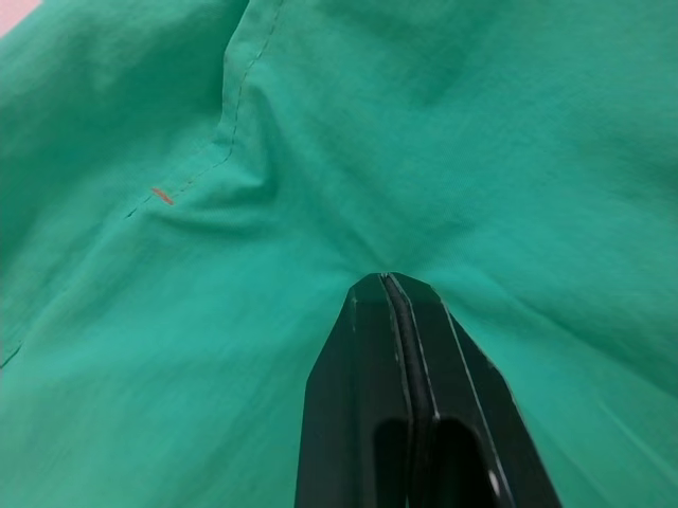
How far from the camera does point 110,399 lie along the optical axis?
0.300 feet

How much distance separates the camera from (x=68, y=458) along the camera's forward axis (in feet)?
0.303

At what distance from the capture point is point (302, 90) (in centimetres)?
9.5

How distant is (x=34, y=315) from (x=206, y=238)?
4.7 centimetres

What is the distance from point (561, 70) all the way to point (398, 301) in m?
0.058

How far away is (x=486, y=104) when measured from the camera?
8.9 cm

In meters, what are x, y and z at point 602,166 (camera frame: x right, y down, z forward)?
(0.052, -0.017, 0.081)

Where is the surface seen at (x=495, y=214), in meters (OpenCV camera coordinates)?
(0.033, -0.008, 0.087)

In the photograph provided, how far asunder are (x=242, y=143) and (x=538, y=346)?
8.0 centimetres

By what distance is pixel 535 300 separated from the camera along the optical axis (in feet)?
0.269

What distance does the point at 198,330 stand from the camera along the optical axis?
3.67 inches

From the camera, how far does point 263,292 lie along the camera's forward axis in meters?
0.098

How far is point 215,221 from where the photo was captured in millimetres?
100

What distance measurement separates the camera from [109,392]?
91 millimetres

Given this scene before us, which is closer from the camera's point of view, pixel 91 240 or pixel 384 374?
pixel 384 374

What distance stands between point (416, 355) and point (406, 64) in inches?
2.46

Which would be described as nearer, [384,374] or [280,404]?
[384,374]

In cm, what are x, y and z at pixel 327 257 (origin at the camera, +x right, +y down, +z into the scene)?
(-0.3, 0.1, 9.9)

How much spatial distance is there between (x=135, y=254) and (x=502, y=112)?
0.292 ft

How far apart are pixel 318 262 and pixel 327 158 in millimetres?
25

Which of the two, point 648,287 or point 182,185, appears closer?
point 648,287
